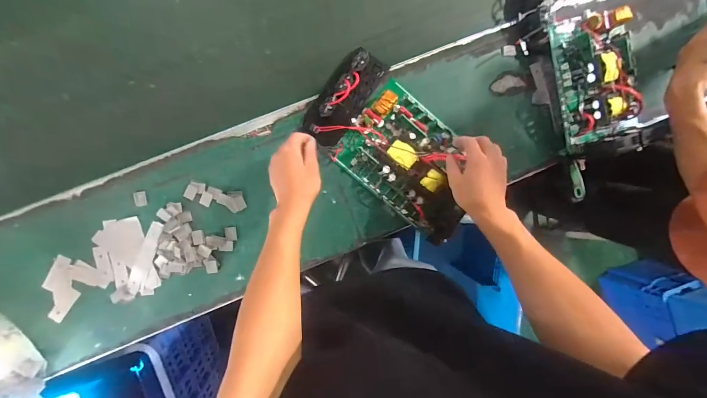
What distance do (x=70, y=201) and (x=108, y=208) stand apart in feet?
0.19

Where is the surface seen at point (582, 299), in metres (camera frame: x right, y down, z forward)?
(0.269, 0.119, 0.365)

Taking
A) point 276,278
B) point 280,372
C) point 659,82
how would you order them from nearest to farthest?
1. point 280,372
2. point 276,278
3. point 659,82

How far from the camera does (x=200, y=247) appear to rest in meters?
0.55

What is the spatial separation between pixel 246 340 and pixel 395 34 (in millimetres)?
567

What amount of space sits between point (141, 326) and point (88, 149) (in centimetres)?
44.9

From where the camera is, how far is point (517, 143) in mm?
604

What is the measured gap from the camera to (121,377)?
66.4 cm

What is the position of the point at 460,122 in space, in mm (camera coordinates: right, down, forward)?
(217, -156, 629)

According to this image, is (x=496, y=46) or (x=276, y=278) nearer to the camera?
(x=276, y=278)

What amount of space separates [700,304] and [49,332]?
179.7cm

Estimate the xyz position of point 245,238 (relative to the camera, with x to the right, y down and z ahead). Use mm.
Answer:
(-197, 71, 564)

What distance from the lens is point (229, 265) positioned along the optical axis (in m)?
0.56

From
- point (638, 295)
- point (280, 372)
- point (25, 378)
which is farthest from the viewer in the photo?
point (638, 295)

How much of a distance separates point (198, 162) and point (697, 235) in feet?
3.26

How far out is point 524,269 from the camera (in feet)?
1.32

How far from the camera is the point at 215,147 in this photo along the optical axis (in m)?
0.54

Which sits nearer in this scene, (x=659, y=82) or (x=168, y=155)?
(x=168, y=155)

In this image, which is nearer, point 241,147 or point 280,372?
point 280,372

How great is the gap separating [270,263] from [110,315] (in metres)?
0.39

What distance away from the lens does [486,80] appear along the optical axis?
1.986ft

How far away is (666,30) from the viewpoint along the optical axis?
0.66 metres

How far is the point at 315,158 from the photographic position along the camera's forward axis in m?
0.48
